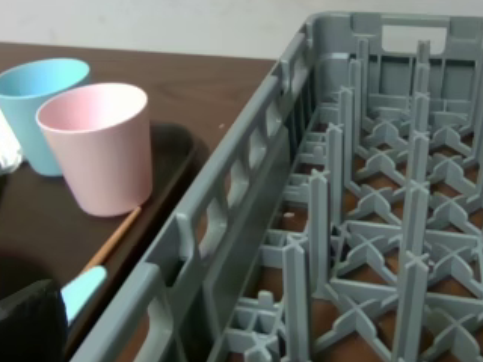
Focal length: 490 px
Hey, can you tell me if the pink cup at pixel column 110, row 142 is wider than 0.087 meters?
nope
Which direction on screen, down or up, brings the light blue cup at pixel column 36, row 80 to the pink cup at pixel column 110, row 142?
down
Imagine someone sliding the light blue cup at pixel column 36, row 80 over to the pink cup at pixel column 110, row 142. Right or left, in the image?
right
